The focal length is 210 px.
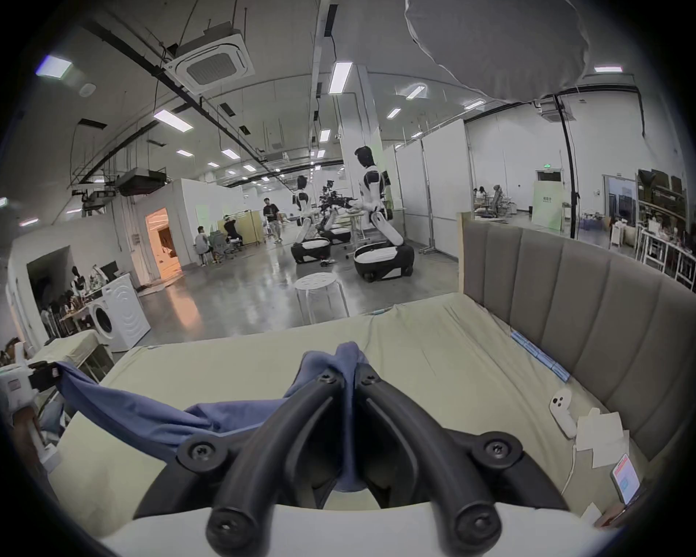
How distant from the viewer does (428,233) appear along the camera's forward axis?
325.9 centimetres

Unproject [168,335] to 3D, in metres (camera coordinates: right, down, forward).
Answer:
(-2.283, 0.727, 1.930)

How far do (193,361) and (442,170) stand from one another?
312.1 cm

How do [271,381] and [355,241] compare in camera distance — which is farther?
[355,241]

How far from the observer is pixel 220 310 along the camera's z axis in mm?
2501

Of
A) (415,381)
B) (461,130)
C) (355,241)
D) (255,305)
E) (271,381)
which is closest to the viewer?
(415,381)

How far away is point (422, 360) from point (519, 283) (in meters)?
0.417

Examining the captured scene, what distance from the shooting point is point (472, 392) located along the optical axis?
41.9cm

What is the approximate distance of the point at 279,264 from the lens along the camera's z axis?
420.6 cm

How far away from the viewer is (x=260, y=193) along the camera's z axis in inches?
267.66

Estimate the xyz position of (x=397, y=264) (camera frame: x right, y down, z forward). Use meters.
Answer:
(0.572, -0.164, 2.339)

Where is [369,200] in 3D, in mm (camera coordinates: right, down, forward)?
(236, -847, 2157)

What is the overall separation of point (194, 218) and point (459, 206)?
7.537 meters

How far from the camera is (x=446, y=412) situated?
39.1 centimetres

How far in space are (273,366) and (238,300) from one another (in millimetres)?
2443

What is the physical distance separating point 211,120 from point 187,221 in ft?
11.575

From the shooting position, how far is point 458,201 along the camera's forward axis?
2.242 metres

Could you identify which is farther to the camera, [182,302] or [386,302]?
[182,302]

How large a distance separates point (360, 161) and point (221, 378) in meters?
2.391

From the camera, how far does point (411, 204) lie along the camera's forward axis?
355.9 centimetres

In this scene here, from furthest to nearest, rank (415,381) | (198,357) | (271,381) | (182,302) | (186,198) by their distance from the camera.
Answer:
(186,198) → (182,302) → (198,357) → (271,381) → (415,381)

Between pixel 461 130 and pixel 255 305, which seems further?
pixel 255 305

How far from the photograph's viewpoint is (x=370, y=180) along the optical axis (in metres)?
2.045
